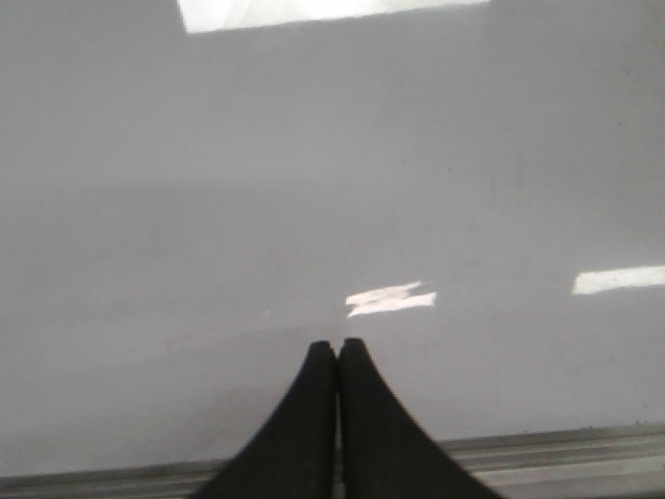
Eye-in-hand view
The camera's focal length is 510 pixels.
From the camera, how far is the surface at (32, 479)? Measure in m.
It's 0.138 meters away.
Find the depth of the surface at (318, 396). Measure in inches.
It's about 3.4 inches away.
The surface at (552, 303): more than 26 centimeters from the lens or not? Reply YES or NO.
NO
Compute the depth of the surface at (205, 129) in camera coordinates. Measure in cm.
Maybe 14.4 centimeters.
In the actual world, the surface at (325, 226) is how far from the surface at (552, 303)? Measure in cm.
Roughly 6.8 centimeters in a straight line.
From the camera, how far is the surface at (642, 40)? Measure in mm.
Close to 148 millimeters.
